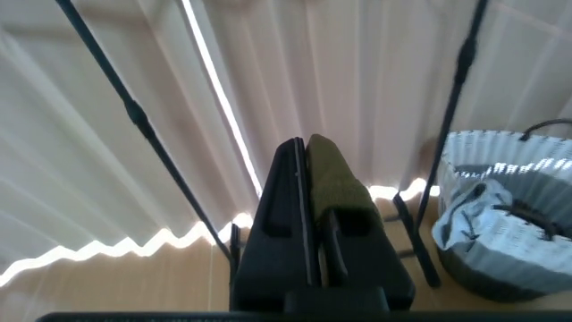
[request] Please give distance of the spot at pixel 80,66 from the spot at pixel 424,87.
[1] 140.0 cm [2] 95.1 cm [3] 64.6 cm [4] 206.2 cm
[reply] 2
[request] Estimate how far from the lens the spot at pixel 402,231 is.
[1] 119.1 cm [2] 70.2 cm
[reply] 1
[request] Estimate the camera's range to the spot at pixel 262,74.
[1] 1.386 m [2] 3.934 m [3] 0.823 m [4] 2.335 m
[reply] 3
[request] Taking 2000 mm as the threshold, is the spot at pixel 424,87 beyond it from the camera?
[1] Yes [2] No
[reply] 2
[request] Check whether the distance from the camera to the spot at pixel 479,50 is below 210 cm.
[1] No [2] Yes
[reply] 2
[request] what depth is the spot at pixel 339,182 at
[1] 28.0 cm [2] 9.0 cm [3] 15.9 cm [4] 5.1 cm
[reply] 2
